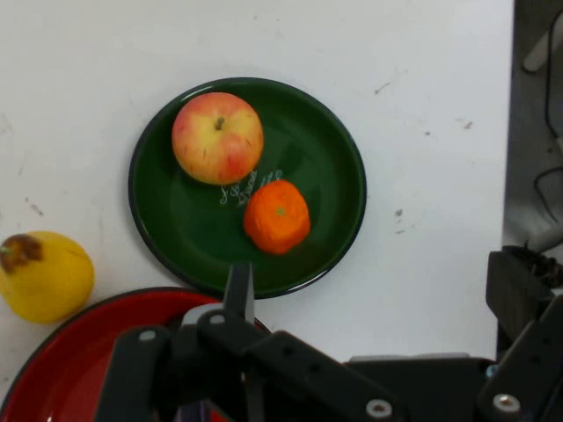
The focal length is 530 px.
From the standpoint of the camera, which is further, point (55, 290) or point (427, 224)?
point (427, 224)

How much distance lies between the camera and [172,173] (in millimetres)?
518

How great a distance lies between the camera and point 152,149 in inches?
19.89

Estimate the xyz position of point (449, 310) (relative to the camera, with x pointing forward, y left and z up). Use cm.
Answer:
(50.8, -15.8, -9.6)

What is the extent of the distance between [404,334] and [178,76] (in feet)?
1.136

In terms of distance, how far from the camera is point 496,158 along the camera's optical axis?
56.9cm

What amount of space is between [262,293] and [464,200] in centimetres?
23.7

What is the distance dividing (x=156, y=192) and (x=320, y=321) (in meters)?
0.195

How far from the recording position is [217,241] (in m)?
0.503

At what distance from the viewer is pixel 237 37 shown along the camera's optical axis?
1.927 ft

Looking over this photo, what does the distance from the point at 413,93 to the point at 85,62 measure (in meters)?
0.350

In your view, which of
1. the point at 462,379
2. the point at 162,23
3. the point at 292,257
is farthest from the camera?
the point at 162,23

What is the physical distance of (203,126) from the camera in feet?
1.529

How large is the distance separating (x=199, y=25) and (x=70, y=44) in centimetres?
13.5

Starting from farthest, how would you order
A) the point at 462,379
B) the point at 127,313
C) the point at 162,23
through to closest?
the point at 162,23 > the point at 127,313 > the point at 462,379

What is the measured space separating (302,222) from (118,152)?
198 millimetres

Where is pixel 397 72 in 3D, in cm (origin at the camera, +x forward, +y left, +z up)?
(59.5, -12.8, 15.4)

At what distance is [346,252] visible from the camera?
0.486m

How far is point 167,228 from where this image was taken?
0.495 m

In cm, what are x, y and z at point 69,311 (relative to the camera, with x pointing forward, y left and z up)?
(43.6, 17.3, -8.3)

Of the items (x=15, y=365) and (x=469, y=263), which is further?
(x=469, y=263)

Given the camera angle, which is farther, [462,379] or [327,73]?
[327,73]

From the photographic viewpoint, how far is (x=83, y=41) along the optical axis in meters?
0.563
